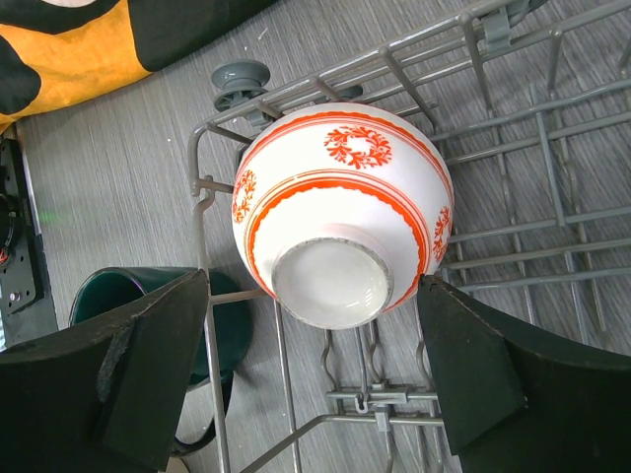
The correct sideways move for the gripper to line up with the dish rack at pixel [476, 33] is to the right.
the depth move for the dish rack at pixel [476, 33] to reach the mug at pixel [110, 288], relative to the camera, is farther
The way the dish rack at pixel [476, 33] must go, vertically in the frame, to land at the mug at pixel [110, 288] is down.
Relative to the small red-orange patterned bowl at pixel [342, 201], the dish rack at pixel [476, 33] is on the right in the image.
